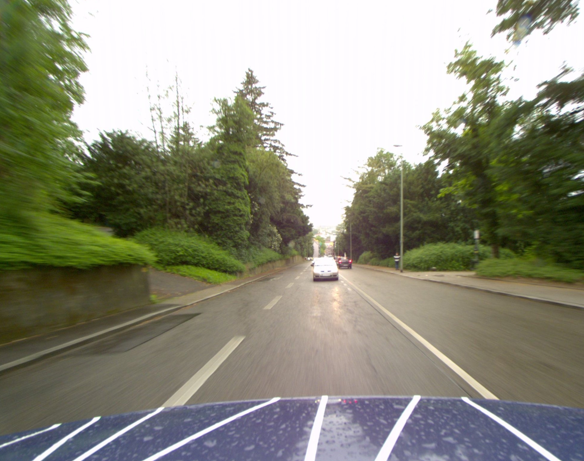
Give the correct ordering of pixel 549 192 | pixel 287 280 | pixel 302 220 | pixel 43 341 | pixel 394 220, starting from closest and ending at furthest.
pixel 43 341
pixel 549 192
pixel 287 280
pixel 394 220
pixel 302 220

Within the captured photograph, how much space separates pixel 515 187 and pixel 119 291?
14.3 meters

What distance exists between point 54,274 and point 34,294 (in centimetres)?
61

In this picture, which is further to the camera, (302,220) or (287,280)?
(302,220)

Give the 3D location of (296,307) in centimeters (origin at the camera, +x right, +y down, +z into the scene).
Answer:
(21, 262, 911)

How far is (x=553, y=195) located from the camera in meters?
8.42

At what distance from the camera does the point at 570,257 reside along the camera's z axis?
8433 millimetres

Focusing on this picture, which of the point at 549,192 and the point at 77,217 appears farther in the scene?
the point at 77,217

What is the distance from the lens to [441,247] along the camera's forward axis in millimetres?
21300

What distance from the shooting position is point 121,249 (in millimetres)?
9256

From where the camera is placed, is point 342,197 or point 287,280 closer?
point 287,280

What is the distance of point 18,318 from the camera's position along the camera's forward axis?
20.0ft

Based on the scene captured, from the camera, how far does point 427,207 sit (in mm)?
25896

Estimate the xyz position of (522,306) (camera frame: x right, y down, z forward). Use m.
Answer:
(6.63, 2.14, 6.88)

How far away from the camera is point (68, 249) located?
7570 mm

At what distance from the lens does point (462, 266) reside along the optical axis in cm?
2026

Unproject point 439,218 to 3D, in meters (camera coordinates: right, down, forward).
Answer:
(13.98, -1.12, 24.33)

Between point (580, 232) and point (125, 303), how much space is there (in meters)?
14.9

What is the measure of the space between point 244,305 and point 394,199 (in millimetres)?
22744

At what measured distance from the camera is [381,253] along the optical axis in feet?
115

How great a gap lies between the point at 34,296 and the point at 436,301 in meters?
10.5

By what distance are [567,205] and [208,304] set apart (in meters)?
13.5

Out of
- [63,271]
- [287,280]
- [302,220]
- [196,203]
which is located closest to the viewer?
[63,271]
